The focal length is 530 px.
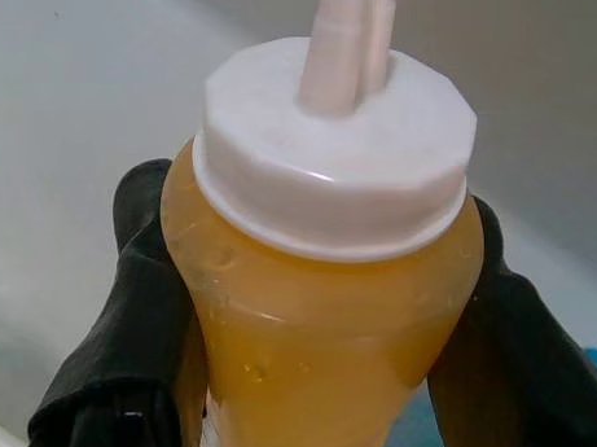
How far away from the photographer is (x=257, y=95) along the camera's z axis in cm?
6.1

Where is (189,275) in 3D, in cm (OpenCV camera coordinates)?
(-1.3, 0.6, 6.2)

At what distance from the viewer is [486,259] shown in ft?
0.236

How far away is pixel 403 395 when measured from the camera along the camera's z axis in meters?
0.076

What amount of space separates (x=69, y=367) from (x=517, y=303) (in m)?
0.054

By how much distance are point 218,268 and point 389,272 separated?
0.064 feet

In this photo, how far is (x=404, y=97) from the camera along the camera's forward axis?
64 mm

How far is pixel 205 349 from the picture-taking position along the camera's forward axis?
6.8cm

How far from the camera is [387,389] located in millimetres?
70

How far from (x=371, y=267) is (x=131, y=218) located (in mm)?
38

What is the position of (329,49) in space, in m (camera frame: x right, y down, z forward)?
(0.003, -0.019, 0.057)

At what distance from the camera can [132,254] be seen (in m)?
0.067

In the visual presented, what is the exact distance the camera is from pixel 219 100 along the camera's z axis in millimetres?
61

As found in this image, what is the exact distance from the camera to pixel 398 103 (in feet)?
0.207

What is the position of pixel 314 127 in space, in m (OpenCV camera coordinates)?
(0.002, -0.010, 0.058)
